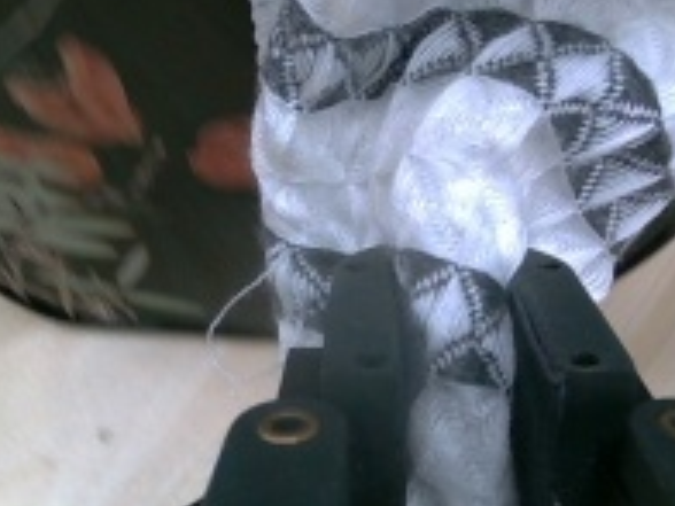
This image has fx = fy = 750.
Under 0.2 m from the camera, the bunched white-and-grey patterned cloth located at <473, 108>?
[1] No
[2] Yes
2
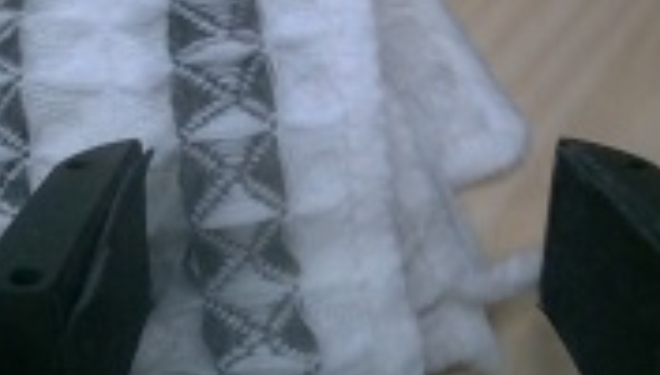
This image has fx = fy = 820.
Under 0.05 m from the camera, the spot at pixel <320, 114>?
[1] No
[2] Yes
1
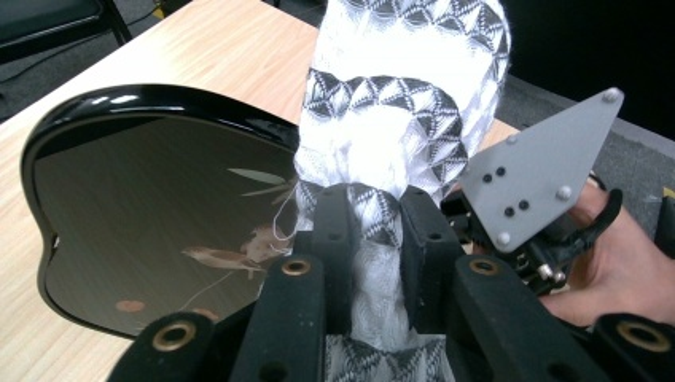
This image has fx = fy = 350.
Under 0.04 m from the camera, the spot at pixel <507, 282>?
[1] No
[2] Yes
1
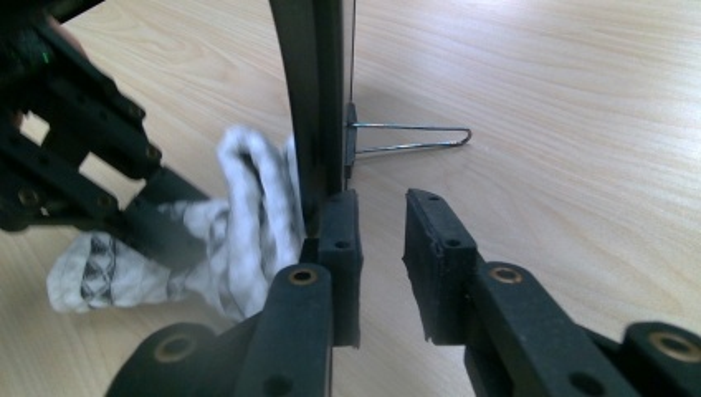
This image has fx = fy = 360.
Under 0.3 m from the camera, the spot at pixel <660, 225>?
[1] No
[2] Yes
2
